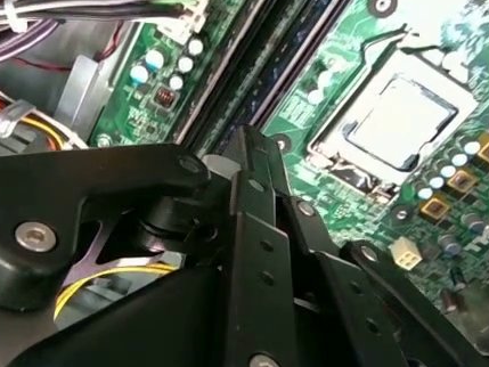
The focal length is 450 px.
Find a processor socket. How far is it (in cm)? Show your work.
Location: (405, 107)
Edges: (353, 166), (440, 69)
Size in pixels = sqrt((440 - 353)^2 + (166 - 69)^2) = 130 px
Actual size ≈ 5.5 cm
Depth = focal length * actual size / size in pixels = 450 * 5.5 / 130 = 19.0 cm
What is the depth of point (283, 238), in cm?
10.2
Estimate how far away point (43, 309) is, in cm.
7.6
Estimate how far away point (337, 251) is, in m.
0.121
